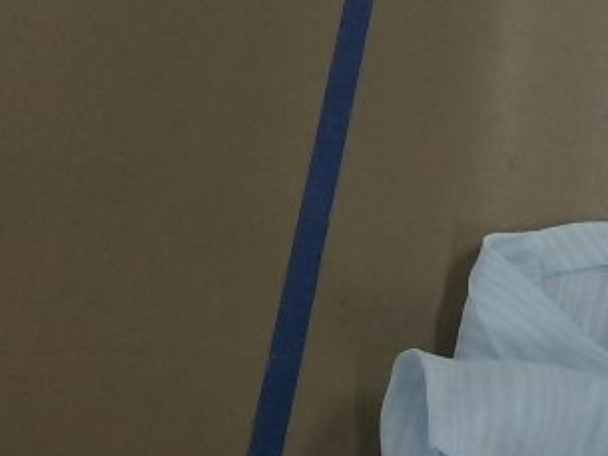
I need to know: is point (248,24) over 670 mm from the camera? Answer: No.
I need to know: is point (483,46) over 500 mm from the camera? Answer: No.
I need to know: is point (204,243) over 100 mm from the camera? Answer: Yes.
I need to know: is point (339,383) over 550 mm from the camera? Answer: No.
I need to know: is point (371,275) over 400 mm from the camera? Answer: No.
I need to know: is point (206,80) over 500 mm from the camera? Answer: No.
